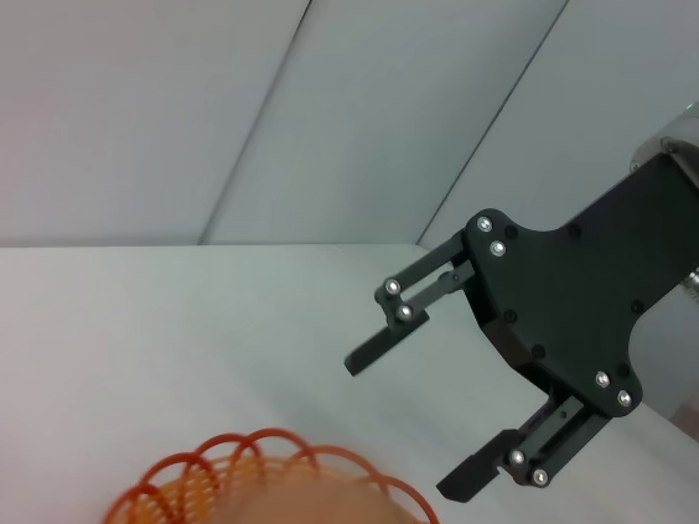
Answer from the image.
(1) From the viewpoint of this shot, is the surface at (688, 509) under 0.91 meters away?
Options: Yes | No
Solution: Yes
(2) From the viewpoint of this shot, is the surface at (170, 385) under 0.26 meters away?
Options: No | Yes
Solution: No
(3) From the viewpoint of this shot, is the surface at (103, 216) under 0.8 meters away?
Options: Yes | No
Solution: Yes
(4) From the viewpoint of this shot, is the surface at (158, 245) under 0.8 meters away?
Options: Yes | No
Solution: Yes
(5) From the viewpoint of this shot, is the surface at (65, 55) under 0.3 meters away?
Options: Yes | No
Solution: No
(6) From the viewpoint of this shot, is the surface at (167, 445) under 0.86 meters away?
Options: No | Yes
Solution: Yes
